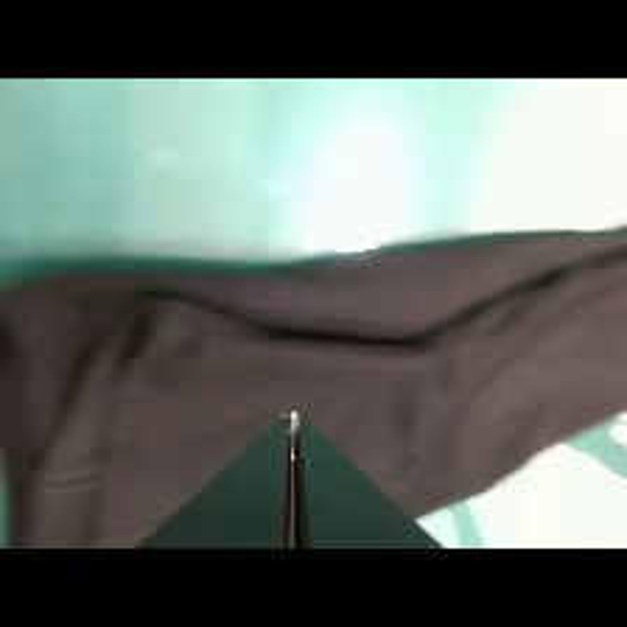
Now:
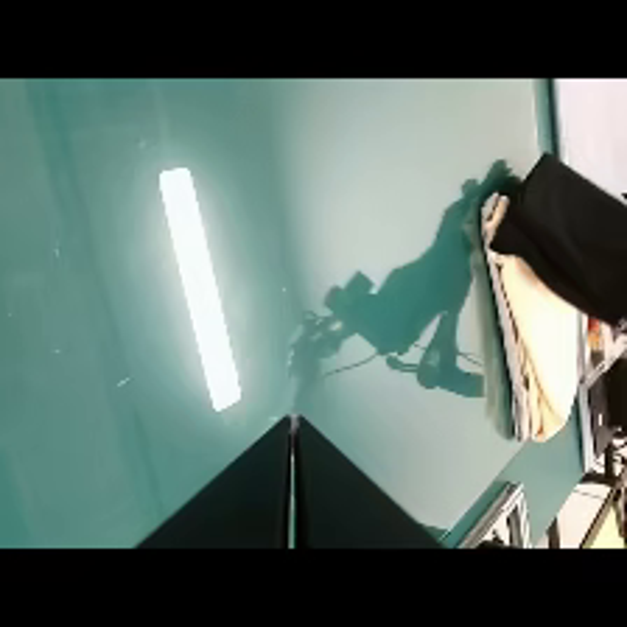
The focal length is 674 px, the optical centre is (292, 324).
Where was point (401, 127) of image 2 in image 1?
out of view
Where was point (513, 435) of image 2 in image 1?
out of view
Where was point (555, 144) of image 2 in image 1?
out of view
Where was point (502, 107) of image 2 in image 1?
out of view
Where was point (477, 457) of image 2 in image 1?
out of view
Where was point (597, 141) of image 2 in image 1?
out of view
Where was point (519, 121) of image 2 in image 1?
out of view
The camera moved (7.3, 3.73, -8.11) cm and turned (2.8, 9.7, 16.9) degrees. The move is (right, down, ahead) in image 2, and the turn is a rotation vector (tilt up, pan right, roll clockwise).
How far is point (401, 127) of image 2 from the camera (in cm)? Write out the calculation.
In image 1: out of view, so can't triangulate
Depth by eye ≈ 68.9 cm
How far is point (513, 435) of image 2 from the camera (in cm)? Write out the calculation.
In image 1: out of view, so can't triangulate
Depth by eye ≈ 93.1 cm
